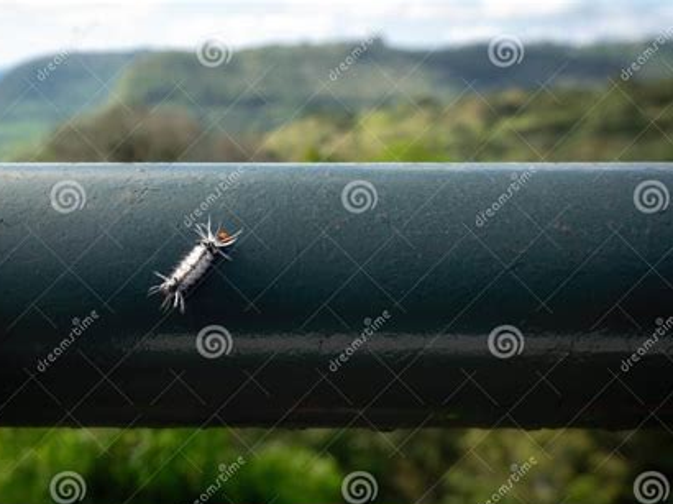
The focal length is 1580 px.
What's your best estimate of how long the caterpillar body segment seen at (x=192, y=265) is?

Estimated 2.1cm.

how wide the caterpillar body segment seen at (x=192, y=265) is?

0.6cm, roughly.

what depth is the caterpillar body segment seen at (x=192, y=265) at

It's roughly 33.8cm from the lens.

